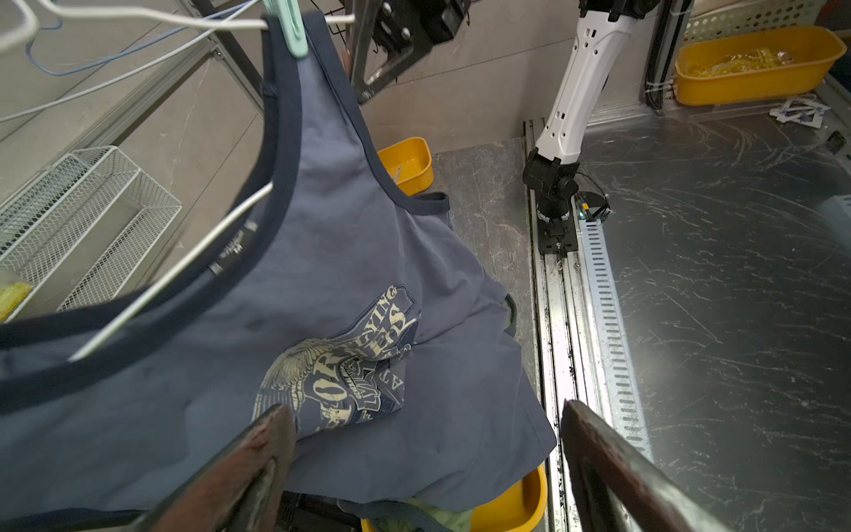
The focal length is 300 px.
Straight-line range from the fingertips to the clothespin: 226 mm.
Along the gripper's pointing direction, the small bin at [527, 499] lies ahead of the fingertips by 144 mm.
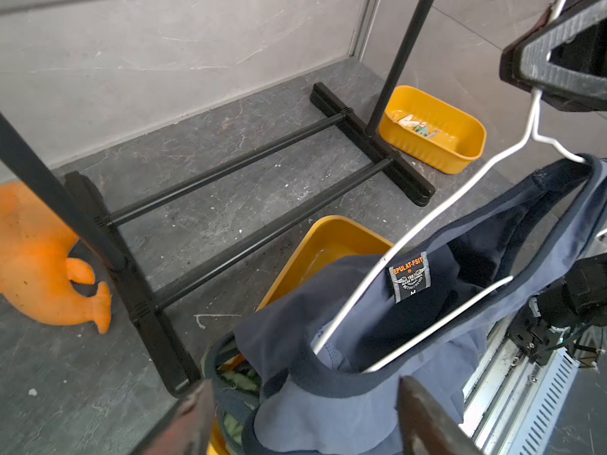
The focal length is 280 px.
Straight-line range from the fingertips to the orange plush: 450 mm.
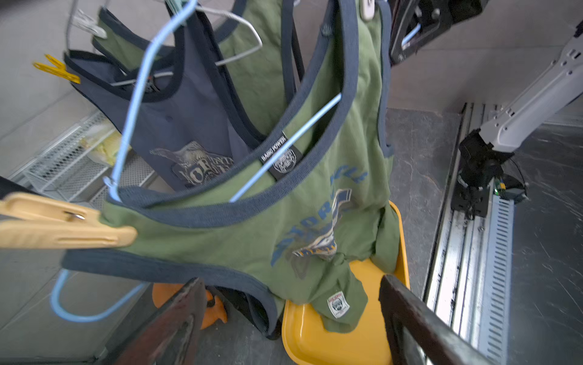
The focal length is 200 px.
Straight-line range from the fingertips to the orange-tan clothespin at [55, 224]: 135 mm.
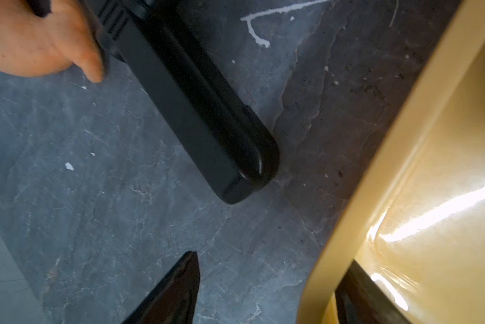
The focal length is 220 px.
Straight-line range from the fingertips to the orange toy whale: 208 mm.
